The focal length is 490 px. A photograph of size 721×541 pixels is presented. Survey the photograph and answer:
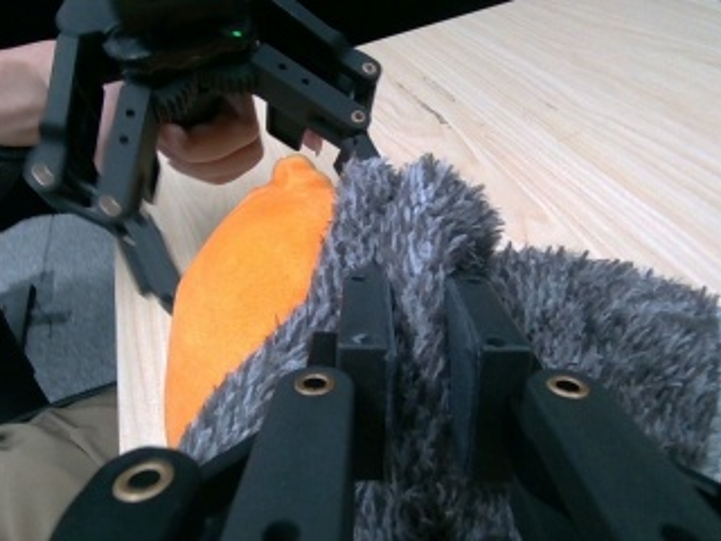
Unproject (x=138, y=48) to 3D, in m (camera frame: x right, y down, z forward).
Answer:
(-0.077, -0.077, 0.169)

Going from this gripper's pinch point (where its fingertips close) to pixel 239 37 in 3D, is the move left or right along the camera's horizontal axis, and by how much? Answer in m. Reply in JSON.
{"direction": "left", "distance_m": 0.054}

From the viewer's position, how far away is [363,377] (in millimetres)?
72

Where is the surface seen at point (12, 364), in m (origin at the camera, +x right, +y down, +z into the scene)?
(-0.326, 0.088, 0.457)

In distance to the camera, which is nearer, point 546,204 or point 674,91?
point 546,204

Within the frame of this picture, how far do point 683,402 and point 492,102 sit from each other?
35.7 cm

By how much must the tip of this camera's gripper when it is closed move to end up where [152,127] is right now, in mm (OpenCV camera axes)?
(-83, -57, 60)

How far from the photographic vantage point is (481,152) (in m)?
0.356

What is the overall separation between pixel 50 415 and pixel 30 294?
1181 millimetres

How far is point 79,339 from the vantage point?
1201 millimetres

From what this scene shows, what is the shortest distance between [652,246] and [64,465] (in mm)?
379

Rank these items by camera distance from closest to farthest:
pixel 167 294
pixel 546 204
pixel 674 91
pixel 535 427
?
pixel 535 427, pixel 167 294, pixel 546 204, pixel 674 91

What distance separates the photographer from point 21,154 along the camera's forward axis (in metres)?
0.282

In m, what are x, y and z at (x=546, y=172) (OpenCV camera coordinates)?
(0.125, -0.066, 0.329)

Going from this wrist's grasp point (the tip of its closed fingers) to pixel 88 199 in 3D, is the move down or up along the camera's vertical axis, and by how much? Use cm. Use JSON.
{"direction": "up", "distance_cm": 3.1}

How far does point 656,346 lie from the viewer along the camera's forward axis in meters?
0.096

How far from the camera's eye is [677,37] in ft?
1.457

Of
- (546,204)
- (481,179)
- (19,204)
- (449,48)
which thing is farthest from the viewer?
(19,204)

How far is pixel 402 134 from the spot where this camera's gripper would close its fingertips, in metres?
0.301

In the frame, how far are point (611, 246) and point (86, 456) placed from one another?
1.153ft

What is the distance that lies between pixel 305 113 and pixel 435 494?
0.484ft

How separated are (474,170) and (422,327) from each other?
0.897ft

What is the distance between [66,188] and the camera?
0.161m

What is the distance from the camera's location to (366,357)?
71 millimetres

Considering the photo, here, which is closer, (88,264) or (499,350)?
(499,350)

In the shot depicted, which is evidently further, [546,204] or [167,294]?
[546,204]

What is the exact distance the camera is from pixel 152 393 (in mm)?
248
